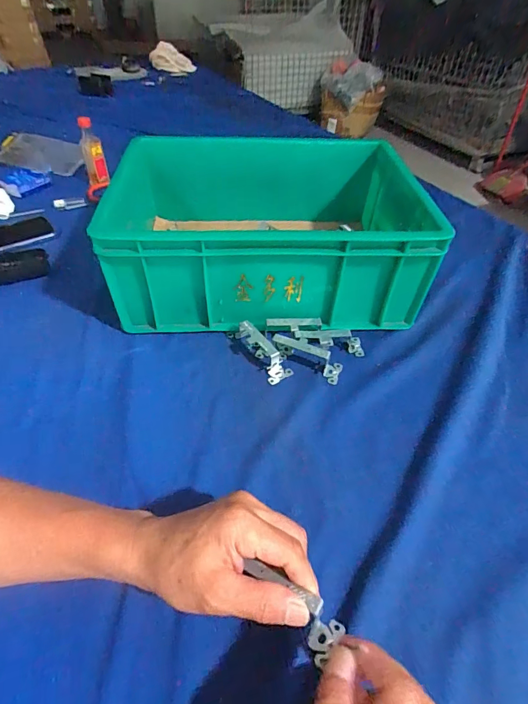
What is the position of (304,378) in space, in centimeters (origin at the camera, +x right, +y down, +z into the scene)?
(4.9, 3.2, 46.9)

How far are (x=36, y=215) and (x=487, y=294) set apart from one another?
767 mm

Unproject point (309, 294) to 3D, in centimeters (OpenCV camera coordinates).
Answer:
(5.7, -7.2, 49.0)

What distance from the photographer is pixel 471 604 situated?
304mm

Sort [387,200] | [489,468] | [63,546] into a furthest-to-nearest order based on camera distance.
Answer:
[387,200] > [489,468] > [63,546]

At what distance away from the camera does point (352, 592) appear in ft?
1.019

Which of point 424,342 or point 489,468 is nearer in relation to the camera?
point 489,468

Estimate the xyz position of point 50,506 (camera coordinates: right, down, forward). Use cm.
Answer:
(-16.3, 11.8, 29.8)

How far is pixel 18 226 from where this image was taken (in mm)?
676

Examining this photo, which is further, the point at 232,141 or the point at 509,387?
the point at 232,141

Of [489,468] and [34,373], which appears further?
[34,373]

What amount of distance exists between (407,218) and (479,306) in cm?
17.3

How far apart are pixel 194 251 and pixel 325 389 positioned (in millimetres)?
217

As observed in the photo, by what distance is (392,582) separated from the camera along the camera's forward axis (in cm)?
30.9

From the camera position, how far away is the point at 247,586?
257 millimetres

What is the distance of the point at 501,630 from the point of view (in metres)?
0.294

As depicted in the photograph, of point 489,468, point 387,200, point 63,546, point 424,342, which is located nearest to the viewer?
point 63,546

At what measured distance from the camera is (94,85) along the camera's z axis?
46.13 inches

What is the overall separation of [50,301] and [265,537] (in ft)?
1.504

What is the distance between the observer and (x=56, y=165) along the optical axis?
2.878ft

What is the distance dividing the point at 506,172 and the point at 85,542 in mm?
2877

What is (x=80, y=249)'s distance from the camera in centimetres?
62.5

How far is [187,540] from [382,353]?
337 millimetres
